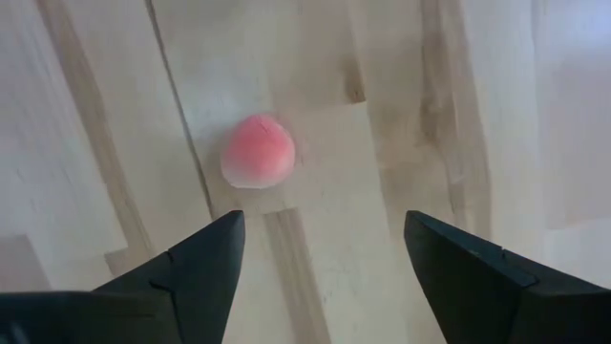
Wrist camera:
Operator: I want to know how far the pink fruit @ (258, 151) is from the point at (157, 118).
Options: 2.0 in | 3.8 in
Robot: 2.0 in
Operator: Hey, which is nearer the camera, the point at (210, 282) or the pink fruit @ (258, 151)?
Options: the pink fruit @ (258, 151) | the point at (210, 282)
Robot: the point at (210, 282)
Operator: Which is further into the scene, the point at (447, 24) or the point at (577, 171)?
Options: the point at (447, 24) | the point at (577, 171)
Robot: the point at (577, 171)
Operator: Give the depth of the point at (85, 194) relative to the camera.
Options: 5.9 in | 12.8 in
Robot: 5.9 in
Operator: In this picture, how far from the camera is the point at (157, 118)?
Options: 18.6 in | 5.7 in | 10.3 in
Robot: 5.7 in
Operator: Which one is less deep in the scene, the point at (384, 81) or the point at (340, 282)?
Options: the point at (340, 282) | the point at (384, 81)
Robot: the point at (384, 81)
Operator: Say how far the point at (210, 282) is from the point at (577, 171).
Options: 5.0 in | 7.8 in
Robot: 7.8 in
